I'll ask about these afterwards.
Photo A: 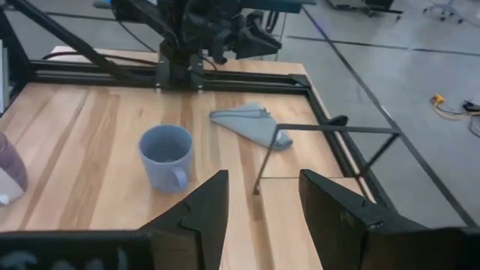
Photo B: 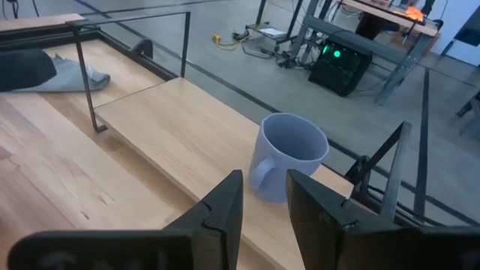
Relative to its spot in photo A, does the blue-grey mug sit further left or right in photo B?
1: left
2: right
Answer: 2
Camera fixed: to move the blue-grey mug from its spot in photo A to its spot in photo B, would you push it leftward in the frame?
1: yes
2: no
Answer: 2
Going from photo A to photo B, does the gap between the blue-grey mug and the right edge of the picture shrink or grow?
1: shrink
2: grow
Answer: 1
